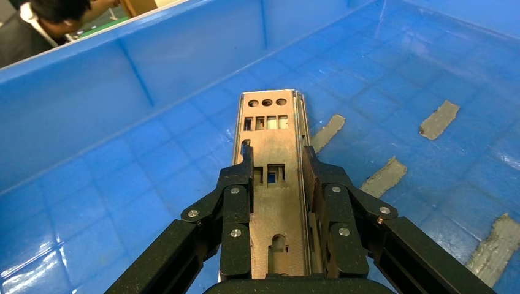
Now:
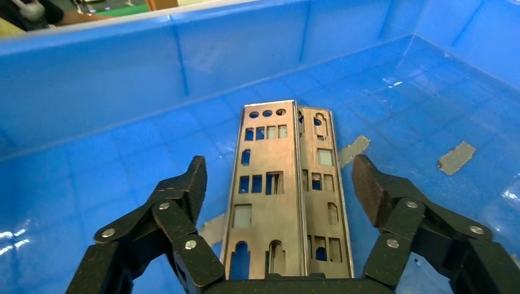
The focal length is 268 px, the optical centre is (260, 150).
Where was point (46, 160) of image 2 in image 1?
[24, 195]
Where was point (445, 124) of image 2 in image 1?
[425, 85]
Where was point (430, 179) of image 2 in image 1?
[411, 148]
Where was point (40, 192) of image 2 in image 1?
[20, 228]
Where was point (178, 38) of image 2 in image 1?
[127, 51]
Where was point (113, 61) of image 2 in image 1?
[65, 87]
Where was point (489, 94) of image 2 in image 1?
[471, 44]
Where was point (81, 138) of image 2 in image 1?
[56, 168]
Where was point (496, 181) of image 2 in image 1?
[483, 137]
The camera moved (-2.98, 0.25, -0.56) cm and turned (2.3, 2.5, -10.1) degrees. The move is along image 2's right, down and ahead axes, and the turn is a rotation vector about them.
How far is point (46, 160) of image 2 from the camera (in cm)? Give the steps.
Same point in image 1: (24, 195)
Lens distortion: small
Corrected for the turn = (24, 195) rotated by (-2.3, -2.5, 10.1) degrees = (-4, 163)
Disparity in x = -4 - 46 = -50 px
Pixels from centre = -4 - 260 = -264 px
Depth = (focal length * move right - pixels from centre * move ahead) / disparity = (268 * (-2.98) - (-264) * (-0.56)) / (-50) = (-798.64 - 147.84) / (-50) = -946.48 / (-50) = 18.9 cm
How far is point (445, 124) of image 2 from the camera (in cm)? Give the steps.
Same point in image 1: (425, 85)
Lens distortion: small
Corrected for the turn = (425, 85) rotated by (-2.3, -2.5, 10.1) degrees = (416, 126)
Disparity in x = 416 - 445 = -29 px
Pixels from centre = 416 - 260 = 156 px
Depth = (focal length * move right - pixels from centre * move ahead) / disparity = (268 * (-2.98) - 156 * (-0.56)) / (-29) = (-798.64 - (-87.36)) / (-29) = -711.28 / (-29) = 24.5 cm
